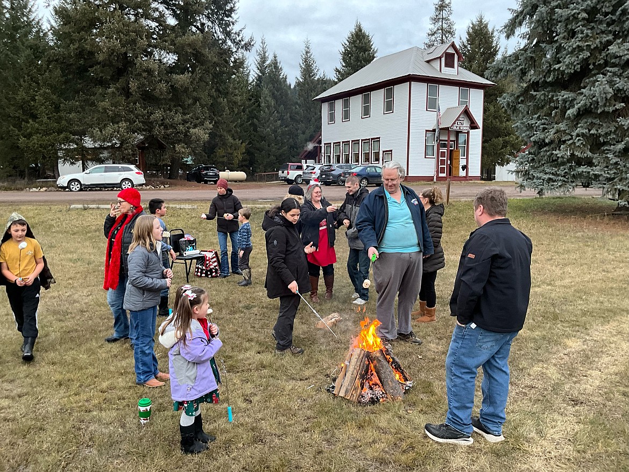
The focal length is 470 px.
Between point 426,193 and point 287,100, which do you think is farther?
point 287,100

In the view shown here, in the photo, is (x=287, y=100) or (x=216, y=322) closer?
(x=216, y=322)

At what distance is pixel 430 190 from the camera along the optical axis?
6243 millimetres

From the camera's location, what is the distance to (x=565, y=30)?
1339cm

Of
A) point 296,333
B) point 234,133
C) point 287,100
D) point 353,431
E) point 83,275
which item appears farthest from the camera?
point 287,100

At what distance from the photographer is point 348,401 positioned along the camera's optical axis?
426 centimetres

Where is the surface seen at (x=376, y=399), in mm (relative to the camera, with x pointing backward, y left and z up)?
(-4227, -557, -1467)

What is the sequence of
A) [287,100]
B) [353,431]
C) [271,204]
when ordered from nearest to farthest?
[353,431], [271,204], [287,100]

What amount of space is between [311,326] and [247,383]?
5.78 feet

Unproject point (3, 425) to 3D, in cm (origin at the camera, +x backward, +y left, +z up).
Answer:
(-388, 257, -156)

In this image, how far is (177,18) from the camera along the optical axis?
99.0 ft

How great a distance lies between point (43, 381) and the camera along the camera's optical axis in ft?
15.3

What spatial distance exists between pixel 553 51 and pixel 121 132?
70.6 ft

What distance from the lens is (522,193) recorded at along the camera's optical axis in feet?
70.9

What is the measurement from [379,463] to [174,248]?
261 inches

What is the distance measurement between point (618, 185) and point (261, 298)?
10.8m

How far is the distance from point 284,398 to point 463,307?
6.34 ft

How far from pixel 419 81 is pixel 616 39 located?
1740 centimetres

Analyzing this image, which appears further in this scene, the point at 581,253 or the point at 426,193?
the point at 581,253

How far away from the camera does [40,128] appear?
90.8 ft

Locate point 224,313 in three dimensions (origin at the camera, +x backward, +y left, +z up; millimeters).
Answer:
(-6933, 1326, -1144)

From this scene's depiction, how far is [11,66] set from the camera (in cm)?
2830

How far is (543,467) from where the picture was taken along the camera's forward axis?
333cm
